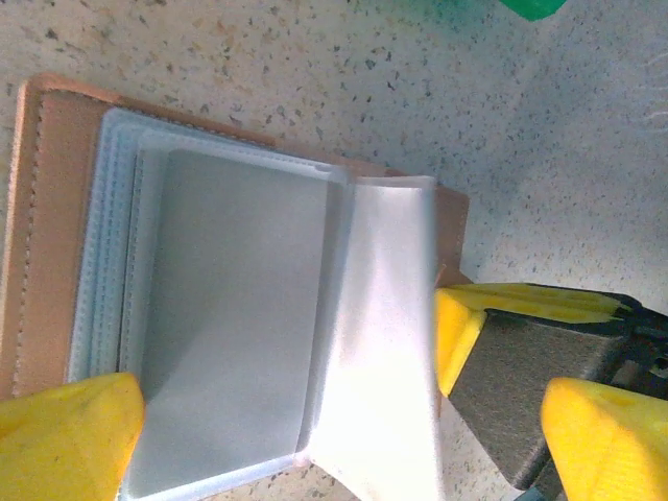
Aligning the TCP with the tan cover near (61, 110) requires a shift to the left.
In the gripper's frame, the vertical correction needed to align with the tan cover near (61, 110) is 60mm up.
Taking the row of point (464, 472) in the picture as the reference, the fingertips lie above it.
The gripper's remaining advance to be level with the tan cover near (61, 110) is 24mm.
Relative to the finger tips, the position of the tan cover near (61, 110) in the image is higher.
